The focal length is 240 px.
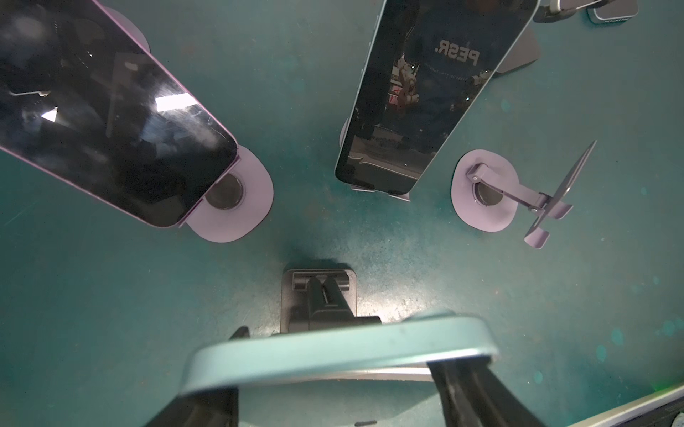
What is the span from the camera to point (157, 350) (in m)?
0.206

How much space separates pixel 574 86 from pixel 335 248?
350mm

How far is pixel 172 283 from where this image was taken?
0.212m

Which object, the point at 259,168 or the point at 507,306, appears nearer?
the point at 259,168

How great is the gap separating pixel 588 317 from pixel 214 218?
41.5cm

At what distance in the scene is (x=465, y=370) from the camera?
70 millimetres

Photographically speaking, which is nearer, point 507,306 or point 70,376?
point 70,376

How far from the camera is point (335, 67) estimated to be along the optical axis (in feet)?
0.828

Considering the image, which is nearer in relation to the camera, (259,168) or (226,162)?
(226,162)

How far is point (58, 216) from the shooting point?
0.668ft

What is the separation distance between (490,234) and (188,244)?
306 millimetres

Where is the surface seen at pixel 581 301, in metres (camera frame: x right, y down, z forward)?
(0.277, 0.103, 0.271)

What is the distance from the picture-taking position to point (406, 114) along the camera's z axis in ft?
0.518

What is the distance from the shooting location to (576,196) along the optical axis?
11.14 inches

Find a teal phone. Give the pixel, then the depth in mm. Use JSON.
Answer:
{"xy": [344, 345], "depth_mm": 48}

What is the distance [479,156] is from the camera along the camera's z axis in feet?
0.875

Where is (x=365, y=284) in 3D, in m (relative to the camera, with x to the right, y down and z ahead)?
(0.028, 0.074, 0.237)

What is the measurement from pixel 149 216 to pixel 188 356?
0.448 ft
